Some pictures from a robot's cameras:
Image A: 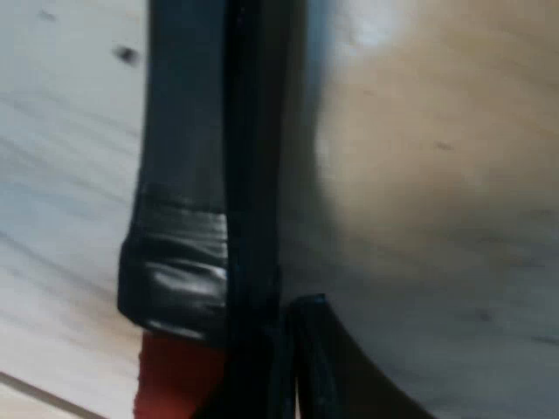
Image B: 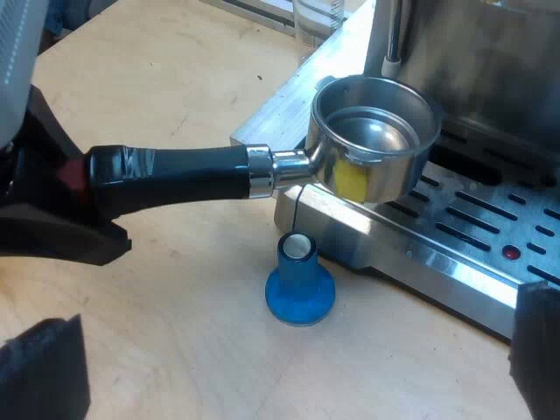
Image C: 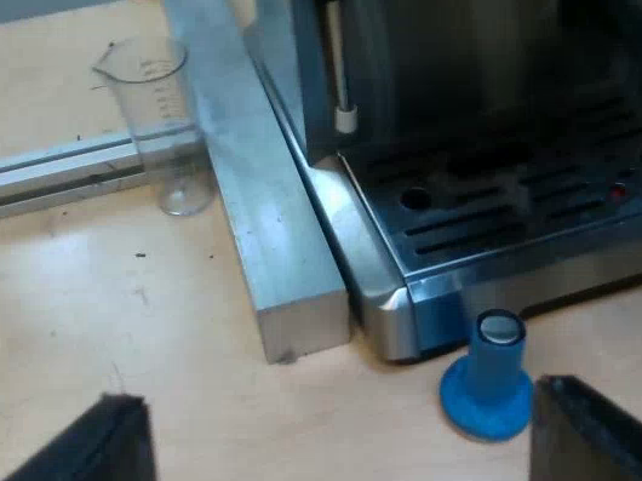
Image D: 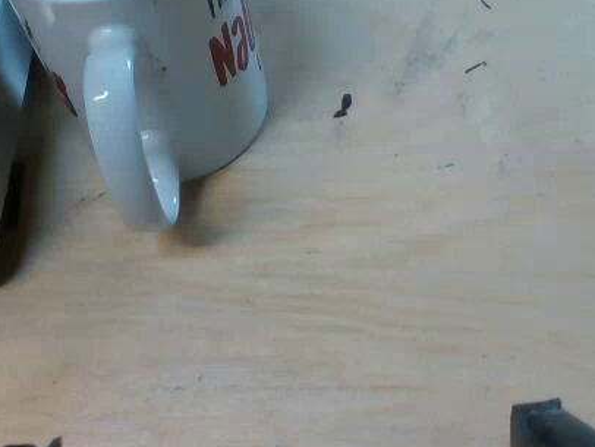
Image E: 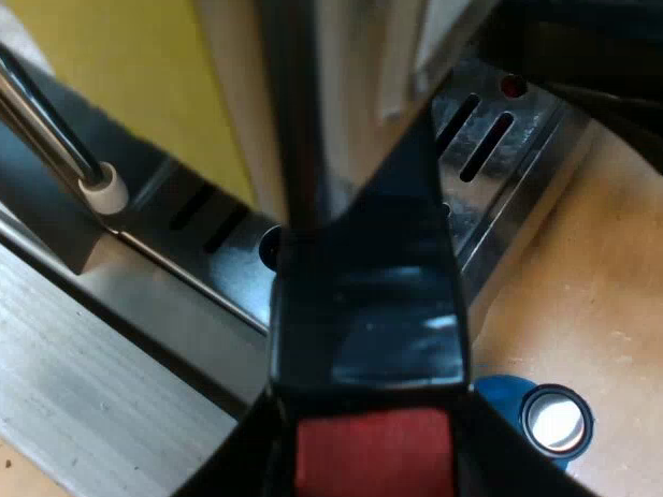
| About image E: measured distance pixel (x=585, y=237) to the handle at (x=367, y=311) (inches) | 10.0 |
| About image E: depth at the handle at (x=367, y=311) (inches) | 3.2 |
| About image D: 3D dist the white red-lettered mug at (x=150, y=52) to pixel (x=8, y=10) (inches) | 3.8 |
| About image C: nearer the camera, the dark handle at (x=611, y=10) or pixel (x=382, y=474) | dark handle at (x=611, y=10) |
